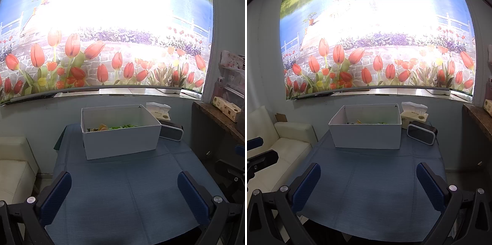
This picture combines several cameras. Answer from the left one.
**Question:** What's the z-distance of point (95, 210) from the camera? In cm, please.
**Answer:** 28.1

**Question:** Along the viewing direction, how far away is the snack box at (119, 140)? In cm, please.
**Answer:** 44.6

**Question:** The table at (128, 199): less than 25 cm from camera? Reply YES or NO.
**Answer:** NO

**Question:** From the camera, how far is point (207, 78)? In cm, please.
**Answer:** 77.4

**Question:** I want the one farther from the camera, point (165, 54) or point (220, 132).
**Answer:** point (220, 132)

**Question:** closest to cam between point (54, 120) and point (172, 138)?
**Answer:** point (172, 138)

